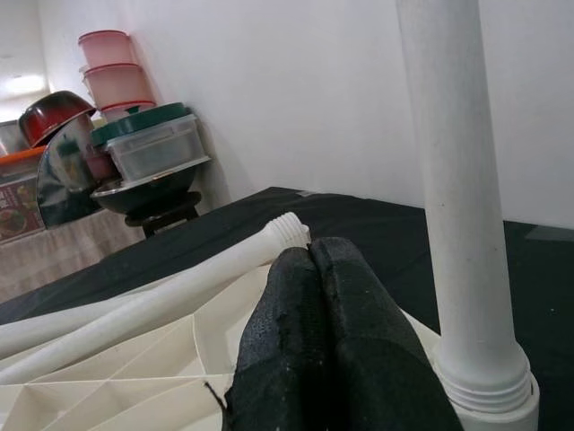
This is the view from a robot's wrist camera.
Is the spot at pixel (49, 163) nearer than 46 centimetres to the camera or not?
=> nope
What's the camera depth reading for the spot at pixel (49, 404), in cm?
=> Its depth is about 29.4 centimetres.
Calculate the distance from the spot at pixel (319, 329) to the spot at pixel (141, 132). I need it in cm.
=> approx 103.1 centimetres
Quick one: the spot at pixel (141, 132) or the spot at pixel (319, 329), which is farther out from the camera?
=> The more distant is the spot at pixel (141, 132).
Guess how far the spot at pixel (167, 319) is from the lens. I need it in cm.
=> It's about 37.6 centimetres away.
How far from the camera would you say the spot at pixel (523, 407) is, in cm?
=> 19.2 centimetres, roughly.
